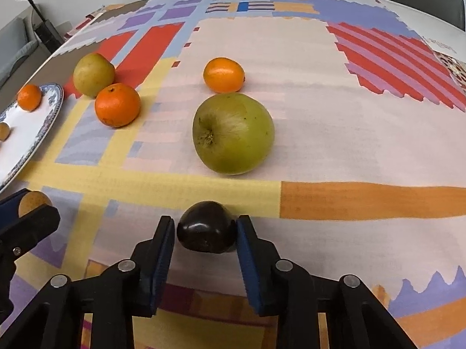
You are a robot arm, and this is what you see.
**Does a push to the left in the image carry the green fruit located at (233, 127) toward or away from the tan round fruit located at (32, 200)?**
toward

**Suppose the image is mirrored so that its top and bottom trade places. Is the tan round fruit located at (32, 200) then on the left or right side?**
left

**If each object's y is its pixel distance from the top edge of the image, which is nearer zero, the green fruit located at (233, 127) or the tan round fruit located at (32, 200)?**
the green fruit

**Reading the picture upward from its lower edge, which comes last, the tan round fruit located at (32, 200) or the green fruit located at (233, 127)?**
the green fruit

